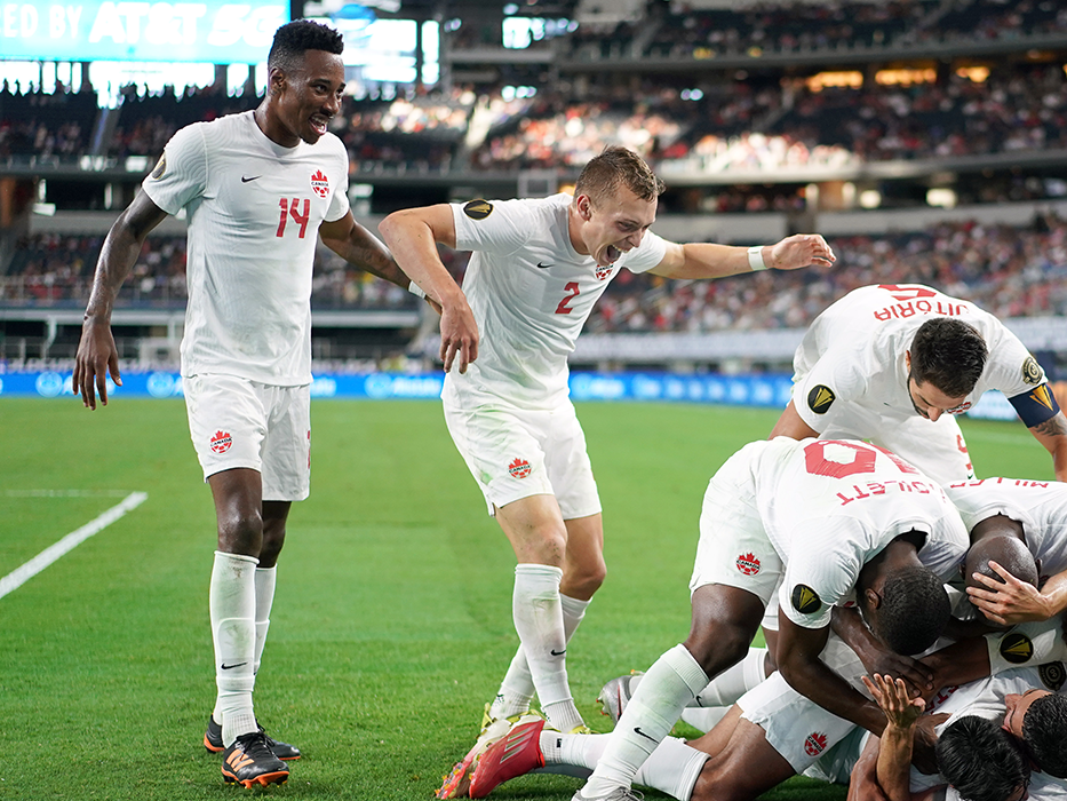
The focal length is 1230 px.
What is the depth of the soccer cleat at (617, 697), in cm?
532.4
